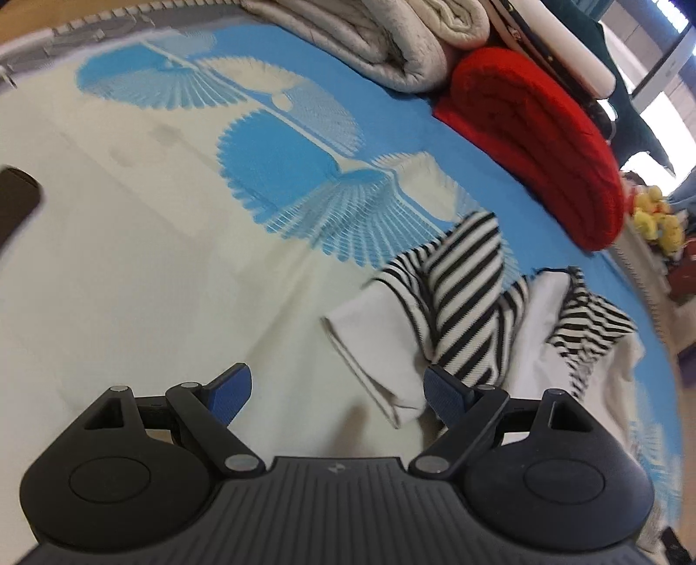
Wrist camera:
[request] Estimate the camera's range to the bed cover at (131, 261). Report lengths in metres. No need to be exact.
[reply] 0.19 m
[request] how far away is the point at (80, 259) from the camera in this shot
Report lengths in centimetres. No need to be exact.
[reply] 17 cm
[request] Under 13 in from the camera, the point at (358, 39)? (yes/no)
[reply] no
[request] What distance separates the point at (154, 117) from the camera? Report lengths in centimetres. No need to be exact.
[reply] 27 cm
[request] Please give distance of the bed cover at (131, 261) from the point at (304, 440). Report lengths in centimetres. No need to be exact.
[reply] 17 cm
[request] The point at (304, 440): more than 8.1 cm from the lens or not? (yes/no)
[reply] yes
